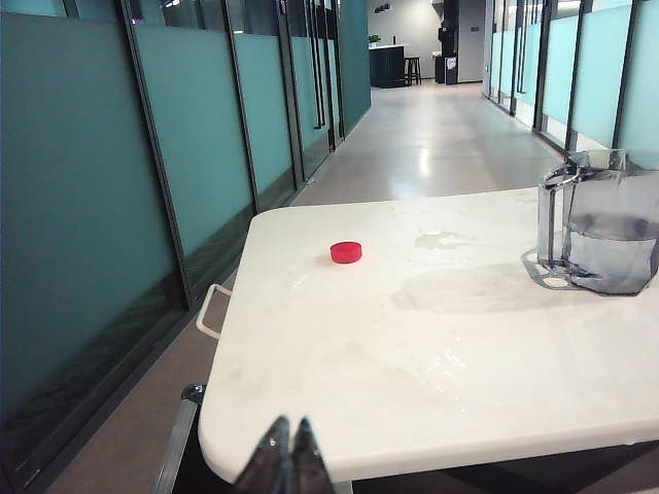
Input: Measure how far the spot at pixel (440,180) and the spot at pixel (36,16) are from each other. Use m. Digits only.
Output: 2.37
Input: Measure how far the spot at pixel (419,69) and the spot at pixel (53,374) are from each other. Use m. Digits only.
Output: 5.55
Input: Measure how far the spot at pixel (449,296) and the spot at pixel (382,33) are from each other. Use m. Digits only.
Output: 5.88
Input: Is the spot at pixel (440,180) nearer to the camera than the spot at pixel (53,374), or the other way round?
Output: spot at pixel (53,374)
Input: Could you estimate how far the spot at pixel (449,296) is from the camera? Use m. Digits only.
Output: 0.39
